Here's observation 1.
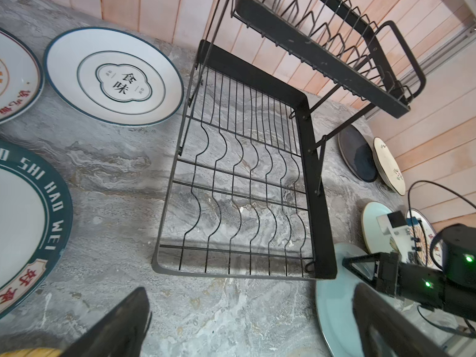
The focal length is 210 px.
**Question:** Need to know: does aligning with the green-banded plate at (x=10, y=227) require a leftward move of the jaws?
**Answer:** yep

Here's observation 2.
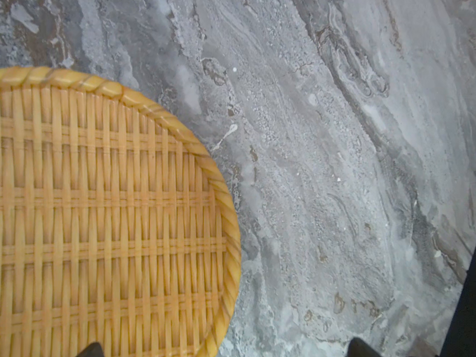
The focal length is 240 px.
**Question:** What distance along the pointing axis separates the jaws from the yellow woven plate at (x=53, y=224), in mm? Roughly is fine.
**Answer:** 52

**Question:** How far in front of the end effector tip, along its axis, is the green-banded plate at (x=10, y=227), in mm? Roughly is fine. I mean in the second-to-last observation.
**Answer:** 126

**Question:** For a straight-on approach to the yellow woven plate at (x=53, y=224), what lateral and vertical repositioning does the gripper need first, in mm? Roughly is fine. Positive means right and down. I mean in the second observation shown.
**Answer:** -89, -26

